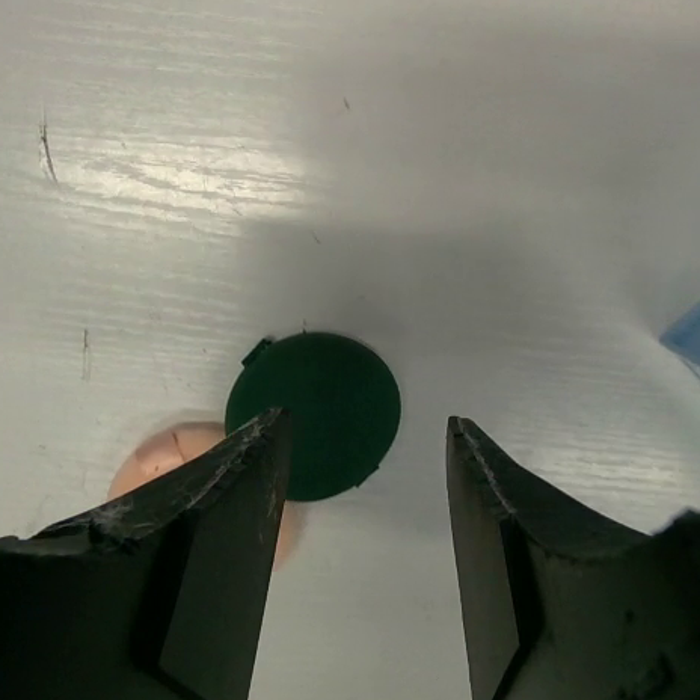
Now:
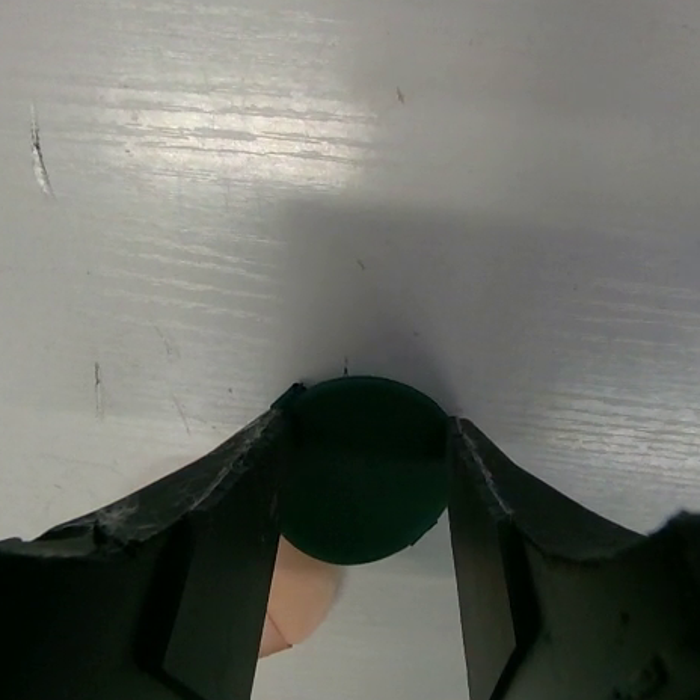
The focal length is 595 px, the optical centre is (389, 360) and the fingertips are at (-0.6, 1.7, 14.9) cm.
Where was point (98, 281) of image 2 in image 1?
[91, 256]
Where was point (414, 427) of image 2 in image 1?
[362, 373]
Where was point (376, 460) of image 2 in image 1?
[331, 402]
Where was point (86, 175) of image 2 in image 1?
[85, 165]
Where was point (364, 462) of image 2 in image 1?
[321, 404]
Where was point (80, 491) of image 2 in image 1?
[64, 449]
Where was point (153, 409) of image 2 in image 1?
[135, 369]
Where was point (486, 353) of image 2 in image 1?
[419, 312]
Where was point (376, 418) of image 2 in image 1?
[330, 366]
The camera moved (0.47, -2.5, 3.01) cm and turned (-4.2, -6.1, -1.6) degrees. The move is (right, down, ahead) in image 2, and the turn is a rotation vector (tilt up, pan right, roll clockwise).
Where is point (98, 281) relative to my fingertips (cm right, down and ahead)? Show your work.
Same point in image 1: (91, 256)
Lens distortion: small
Corrected for the turn = (91, 256) rotated by (4.2, 6.1, 1.6) degrees = (166, 209)
Parallax in y = 209 − 281 = -72 px
Pixels from centre = 209 − 360 = -151 px
Depth = (focal length × move down − pixels from centre × move ahead) ÷ parallax = (595 × (-2.5) − (-151) × 3.01) ÷ (-72) = (-1487.5 − (-454.51)) ÷ (-72) = -1032.99 ÷ (-72) = 14.3 cm
Right of the camera = (x − centre x) × depth ÷ focal length = (98 − 389) × 14.3 ÷ 595 = -7.0 cm
Down from the camera = (y − centre y) × depth ÷ focal length = (281 − 360) × 14.3 ÷ 595 = -1.9 cm
Offset = (right, down, depth) − fingertips = (-7.0, -1.9, 14.3) − (-0.6, 1.7, 14.9) = (-6.4, -3.6, -0.6) cm
If I closed now, would that point be between the fingertips? no
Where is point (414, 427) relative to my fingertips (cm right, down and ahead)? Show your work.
Same point in image 1: (362, 373)
Lens distortion: small
Corrected for the turn = (362, 373) rotated by (4.2, 6.1, 1.6) degrees = (426, 329)
Parallax in y = 329 − 427 = -98 px
Pixels from centre = 329 − 360 = -31 px
Depth = (focal length × move down − pixels from centre × move ahead) ÷ parallax = (595 × (-2.5) − (-31) × 3.01) ÷ (-98) = (-1487.5 − (-93.31)) ÷ (-98) = -1394.19 ÷ (-98) = 14.2 cm
Right of the camera = (x − centre x) × depth ÷ focal length = (414 − 389) × 14.2 ÷ 595 = 0.6 cm
Down from the camera = (y − centre y) × depth ÷ focal length = (427 − 360) × 14.2 ÷ 595 = 1.6 cm
Offset = (right, down, depth) − fingertips = (0.6, 1.6, 14.2) − (-0.6, 1.7, 14.9) = (1.2, -0.1, -0.7) cm
If I closed now, would that point be between the fingertips? yes
